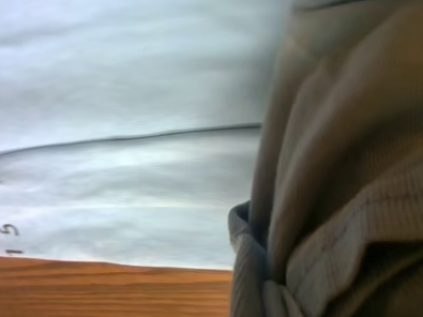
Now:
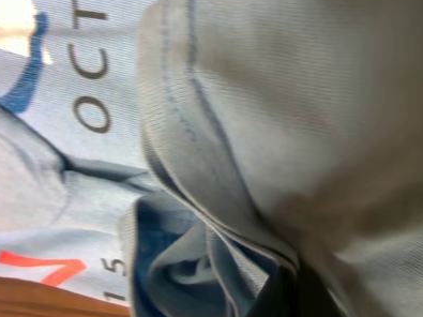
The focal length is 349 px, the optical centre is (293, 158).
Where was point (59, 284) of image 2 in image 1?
out of view
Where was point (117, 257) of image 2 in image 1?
[5, 222]
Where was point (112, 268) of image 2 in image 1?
[6, 231]
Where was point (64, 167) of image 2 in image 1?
out of view
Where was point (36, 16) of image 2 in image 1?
out of view
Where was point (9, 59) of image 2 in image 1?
out of view
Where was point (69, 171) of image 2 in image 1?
out of view
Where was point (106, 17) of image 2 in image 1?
out of view
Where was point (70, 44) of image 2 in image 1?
out of view
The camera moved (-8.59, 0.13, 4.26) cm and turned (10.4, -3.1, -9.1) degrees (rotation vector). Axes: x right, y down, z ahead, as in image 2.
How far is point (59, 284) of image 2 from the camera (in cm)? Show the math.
In image 1: out of view, so can't triangulate
Depth: about 18.8 cm
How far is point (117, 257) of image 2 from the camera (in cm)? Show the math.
In image 1: (5, 222)
Lens distortion: small
With the camera's turn undone = (5, 222) rotated by (-10.4, 3.1, 9.1) degrees = (14, 240)
Shift in x = 14 - 117 = -103 px
Pixels from centre = 14 - 293 = -279 px
Depth = (focal length * move right - pixels from centre * move ahead) / shift = (349 * (-8.59) - (-279) * 4.26) / (-103) = (-2997.91 - (-1188.54)) / (-103) = -1809.37 / (-103) = 17.6 cm
